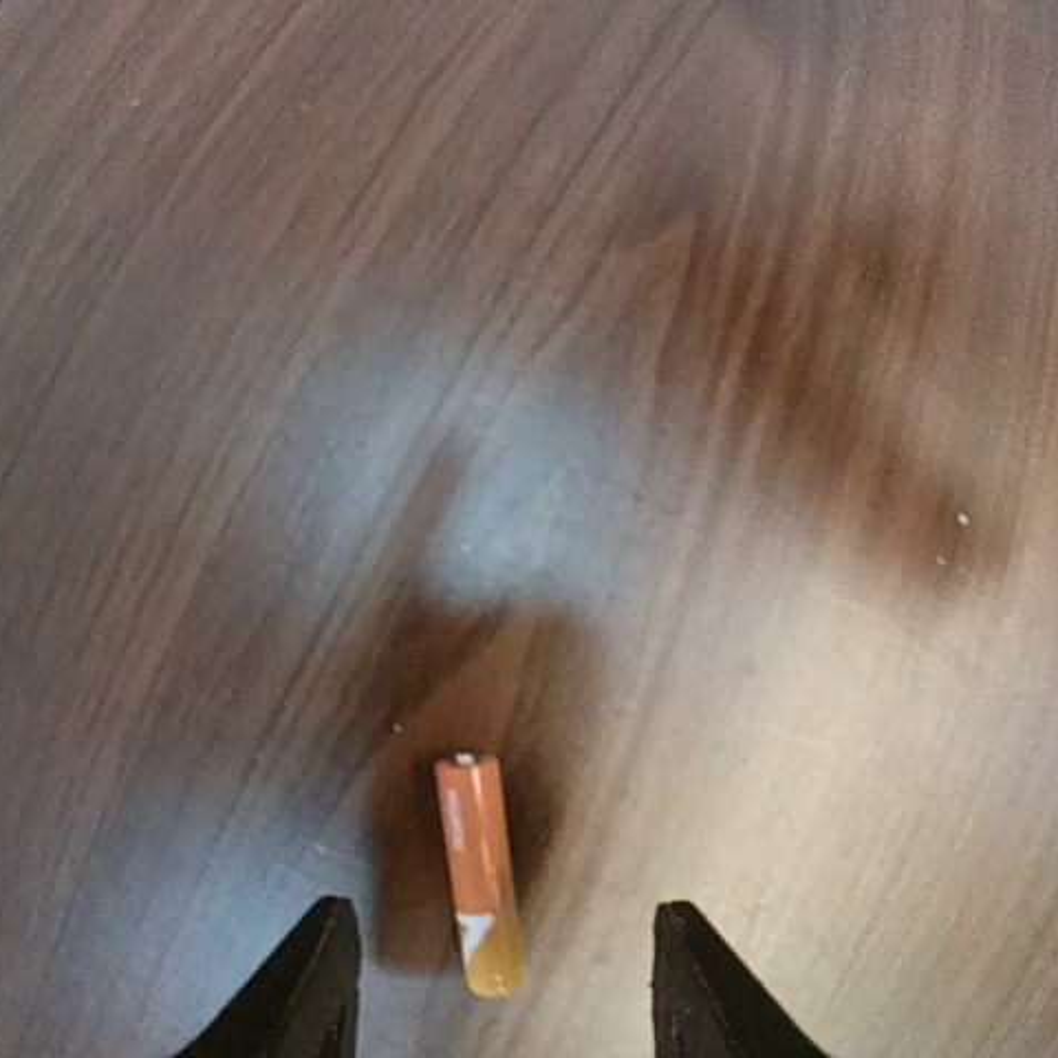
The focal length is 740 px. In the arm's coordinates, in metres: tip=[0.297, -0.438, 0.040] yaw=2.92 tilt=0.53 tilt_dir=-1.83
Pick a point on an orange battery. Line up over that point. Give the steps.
Orange battery: pixel (470, 781)
Going straight down, the gripper lands at: (501, 884)
Error right in the image ≈ -0.006 m
Error up in the image ≈ 0.017 m
Image right, in the arm's axes = (cos(yaw), sin(yaw)) = (cos(2.92), sin(2.92)) = (-0.976, 0.220)
Image up, in the arm's axes = (-sin(yaw), cos(yaw)) = (-0.220, -0.976)
Move = error right · image right + error up · image up = -0.006 · (-0.976, 0.220) + 0.017 · (-0.220, -0.976) = (0.002, -0.018) m
New position = tip + move = (0.297, -0.438) + (0.002, -0.018) = (0.299, -0.456) m
Distance to move = √(0.002² + (-0.018)²) = 0.018 m
Lined up before the move (within 0.02 m)? 0.018 < 0.02, so yes
